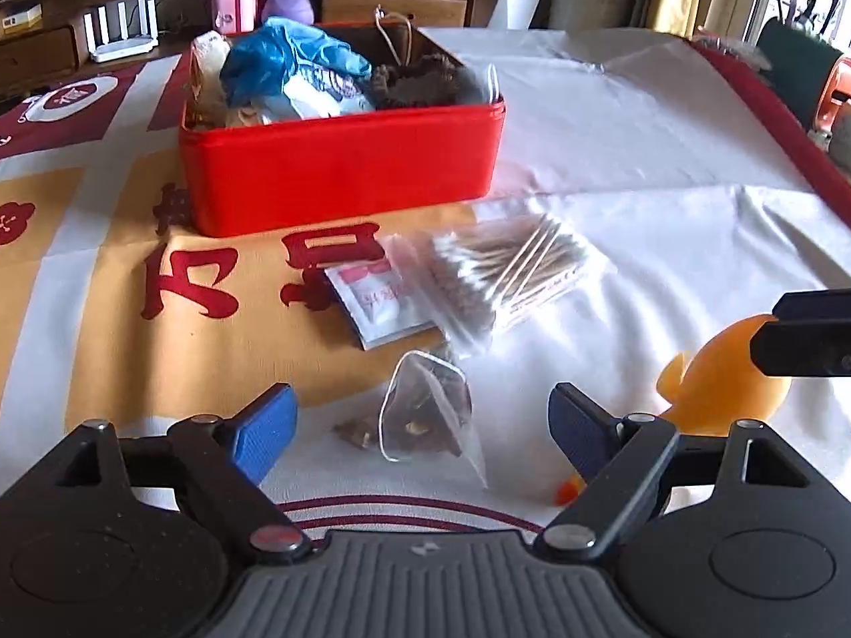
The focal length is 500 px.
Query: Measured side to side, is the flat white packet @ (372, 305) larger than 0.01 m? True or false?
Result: true
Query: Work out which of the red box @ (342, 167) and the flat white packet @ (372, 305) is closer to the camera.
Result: flat white packet
